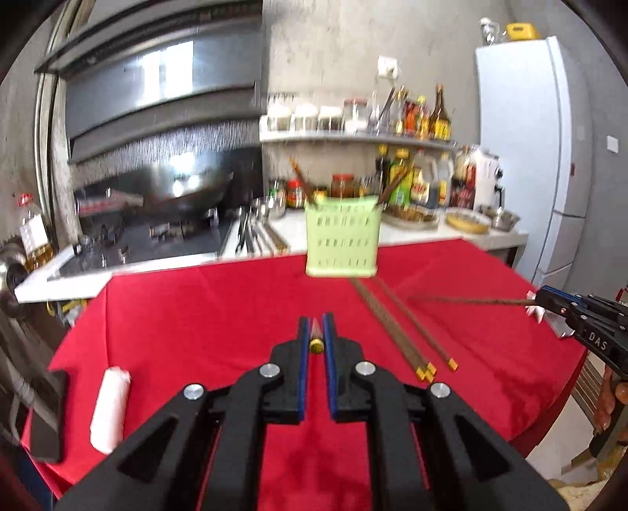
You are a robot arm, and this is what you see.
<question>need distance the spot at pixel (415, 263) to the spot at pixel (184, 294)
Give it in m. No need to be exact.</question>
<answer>Approx. 0.48 m</answer>
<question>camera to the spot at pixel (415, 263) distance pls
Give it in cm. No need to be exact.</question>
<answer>Approx. 50 cm</answer>
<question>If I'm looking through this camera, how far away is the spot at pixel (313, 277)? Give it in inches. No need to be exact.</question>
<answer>Approx. 18 in</answer>
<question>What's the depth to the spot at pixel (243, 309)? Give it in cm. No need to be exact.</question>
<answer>Approx. 37 cm</answer>
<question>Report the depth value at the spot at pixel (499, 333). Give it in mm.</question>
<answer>Approx. 292 mm</answer>
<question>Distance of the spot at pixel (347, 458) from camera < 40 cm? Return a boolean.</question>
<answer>True</answer>
